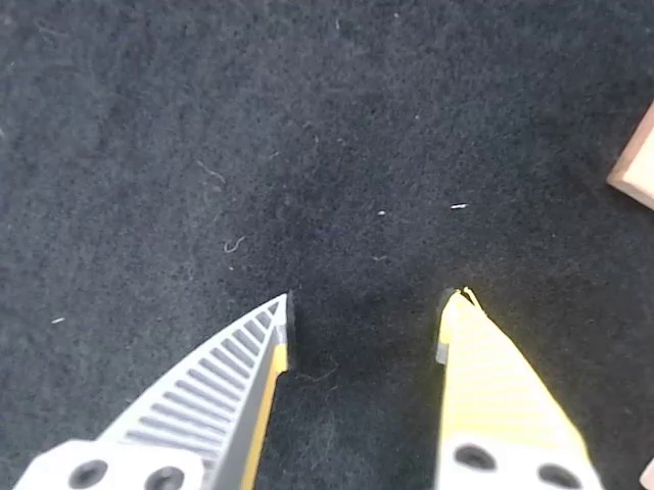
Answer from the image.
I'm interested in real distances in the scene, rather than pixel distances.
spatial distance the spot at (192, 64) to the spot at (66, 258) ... 6.0 cm
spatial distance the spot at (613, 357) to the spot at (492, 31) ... 9.5 cm
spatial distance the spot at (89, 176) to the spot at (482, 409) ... 10.6 cm
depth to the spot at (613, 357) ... 13.1 cm
